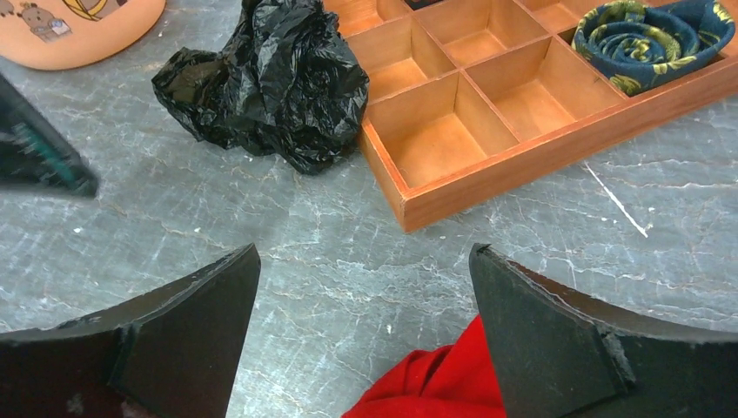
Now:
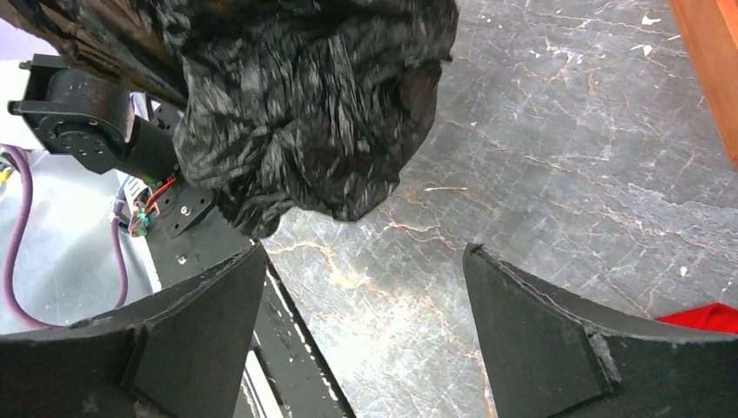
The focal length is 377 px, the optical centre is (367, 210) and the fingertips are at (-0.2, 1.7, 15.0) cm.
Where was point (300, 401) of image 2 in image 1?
out of view
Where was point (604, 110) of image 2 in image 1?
[309, 199]
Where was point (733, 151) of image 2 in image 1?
[400, 219]
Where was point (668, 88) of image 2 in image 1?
[352, 176]
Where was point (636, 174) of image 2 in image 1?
[341, 251]
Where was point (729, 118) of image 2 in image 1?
[390, 195]
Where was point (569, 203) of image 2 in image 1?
[292, 290]
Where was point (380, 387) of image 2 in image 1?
out of view
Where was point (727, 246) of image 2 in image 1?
[413, 297]
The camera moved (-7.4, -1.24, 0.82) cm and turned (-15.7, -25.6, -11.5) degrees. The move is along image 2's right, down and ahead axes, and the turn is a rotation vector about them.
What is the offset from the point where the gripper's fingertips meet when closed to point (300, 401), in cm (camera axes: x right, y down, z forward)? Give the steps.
In image 1: out of view, so can't triangulate
Estimated depth ≈ 29.0 cm
Right of the camera = (x − centre x) × depth / focal length = (300 − 367) × 29.0 / 377 = -5.2 cm
Down from the camera = (y − centre y) × depth / focal length = (401 − 210) × 29.0 / 377 = 14.7 cm
From the fingertips = (right, down, depth) − fingertips = (-5.2, 14.7, 29.0) − (-0.2, 1.7, 15.0) = (-5.0, 13.0, 14.0) cm
Is that point where the fingertips would close? no
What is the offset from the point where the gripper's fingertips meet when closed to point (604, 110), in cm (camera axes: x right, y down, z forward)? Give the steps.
In image 1: (309, 199)
Lens distortion: small
Without the rotation = (309, 199) rotated by (15.7, 25.6, 11.5) degrees = (498, 94)
Disparity in x = 498 − 604 = -106 px
Pixels from centre = 498 − 367 = 131 px
Depth = (focal length × move right − pixels from centre × move ahead) / disparity = (377 × (-7.4) − 131 × 0.82) / (-106) = (-2789.8 − 107.42) / (-106) = -2897.22 / (-106) = 27.3 cm
Right of the camera ≈ 17.3 cm
Down from the camera ≈ -7.3 cm
From the fingertips = (right, down, depth) − fingertips = (17.3, -7.3, 27.3) − (-0.2, 1.7, 15.0) = (17.5, -9.0, 12.3) cm
Is that point where the fingertips would close? no
